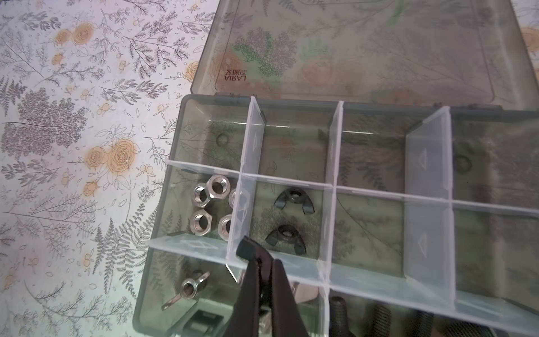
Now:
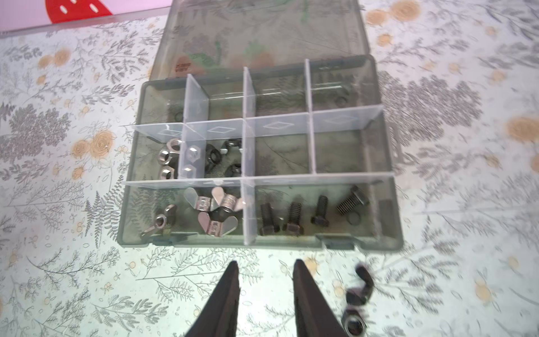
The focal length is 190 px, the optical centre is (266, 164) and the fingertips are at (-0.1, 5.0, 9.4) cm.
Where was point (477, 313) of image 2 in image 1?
out of view
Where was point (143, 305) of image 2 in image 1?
out of view
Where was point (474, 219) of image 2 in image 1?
out of view
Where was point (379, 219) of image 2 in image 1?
out of view
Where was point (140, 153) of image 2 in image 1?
[171, 186]
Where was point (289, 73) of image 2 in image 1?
[389, 113]
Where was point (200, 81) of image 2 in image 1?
[261, 105]
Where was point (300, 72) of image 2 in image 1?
[409, 115]
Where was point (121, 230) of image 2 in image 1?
[140, 299]
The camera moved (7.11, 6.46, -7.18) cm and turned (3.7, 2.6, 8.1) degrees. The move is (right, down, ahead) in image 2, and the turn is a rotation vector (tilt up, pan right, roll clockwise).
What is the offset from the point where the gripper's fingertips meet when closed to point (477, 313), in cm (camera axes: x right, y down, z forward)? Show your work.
Same point in image 1: out of view, so can't triangulate
Depth by eye: about 18.7 cm
Right of the camera: about 20.9 cm
Down from the camera: about 13.9 cm
From the fingertips = (right, down, depth) - fingertips = (20.9, 13.9, 18.7) - (-0.1, 5.0, 9.4) = (21.0, 8.9, 9.3) cm
Would the fingertips close on that exact spot? no
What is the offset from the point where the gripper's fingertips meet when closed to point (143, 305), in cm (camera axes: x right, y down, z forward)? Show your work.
Same point in image 1: out of view, so can't triangulate
Depth by eye: about 24.1 cm
Right of the camera: about -15.7 cm
Down from the camera: about 16.9 cm
From the fingertips = (right, down, depth) - fingertips = (-15.7, 16.9, 24.1) - (-0.1, 5.0, 9.4) = (-15.6, 11.9, 14.7) cm
Would the fingertips close on that exact spot? no
